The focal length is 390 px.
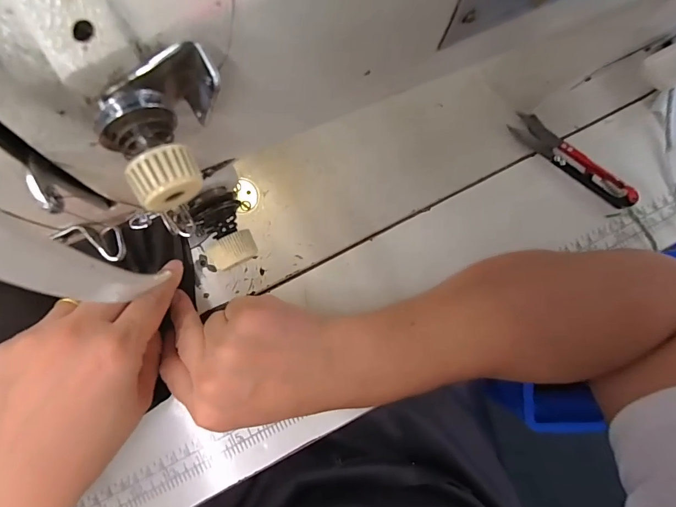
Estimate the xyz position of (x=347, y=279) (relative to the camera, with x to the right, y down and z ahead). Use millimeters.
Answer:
(6, 19, 294)

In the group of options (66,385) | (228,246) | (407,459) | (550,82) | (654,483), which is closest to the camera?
(228,246)

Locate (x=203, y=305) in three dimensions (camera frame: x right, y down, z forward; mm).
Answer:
(-100, 38, 280)

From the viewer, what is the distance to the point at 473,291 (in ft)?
0.83

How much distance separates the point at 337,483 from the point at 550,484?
44.5 cm

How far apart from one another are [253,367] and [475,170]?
22.4cm

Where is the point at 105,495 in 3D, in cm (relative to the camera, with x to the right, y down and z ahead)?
(-16.4, 17.0, 25.8)

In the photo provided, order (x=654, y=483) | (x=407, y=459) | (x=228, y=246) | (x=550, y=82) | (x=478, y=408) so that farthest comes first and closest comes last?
(x=478, y=408) → (x=407, y=459) → (x=550, y=82) → (x=654, y=483) → (x=228, y=246)

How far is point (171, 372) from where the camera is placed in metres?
0.23

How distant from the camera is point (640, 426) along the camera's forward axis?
0.23m

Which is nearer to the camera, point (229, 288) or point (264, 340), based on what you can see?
point (264, 340)

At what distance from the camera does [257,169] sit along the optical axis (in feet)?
0.97

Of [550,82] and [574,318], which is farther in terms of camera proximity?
[550,82]

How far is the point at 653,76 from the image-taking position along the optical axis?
0.27 m

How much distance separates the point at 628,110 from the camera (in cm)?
33.1

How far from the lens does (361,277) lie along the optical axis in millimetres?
295

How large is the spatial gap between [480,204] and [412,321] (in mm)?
123

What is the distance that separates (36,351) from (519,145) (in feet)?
1.15

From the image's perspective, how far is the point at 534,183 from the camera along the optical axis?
318 mm

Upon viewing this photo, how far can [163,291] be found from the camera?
0.24 meters

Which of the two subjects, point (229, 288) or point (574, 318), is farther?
point (229, 288)

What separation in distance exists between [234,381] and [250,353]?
0.66 inches
